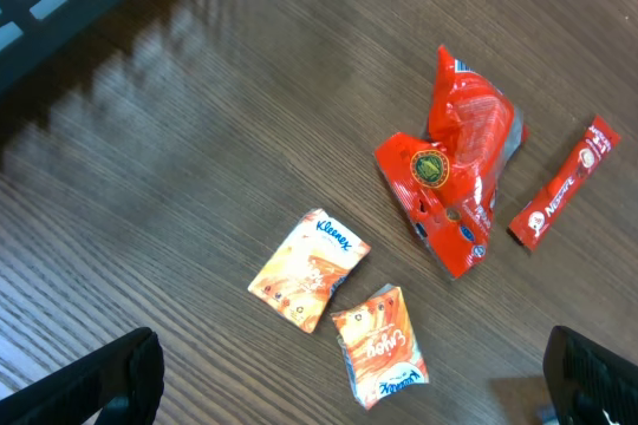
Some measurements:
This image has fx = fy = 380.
Rotate the picture 90 degrees anticlockwise: which edge, bottom or top, is the red snack bar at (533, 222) now closer to?
Top
To put the red snack bar at the image centre by turning the camera, should the camera turn left or right?
Right
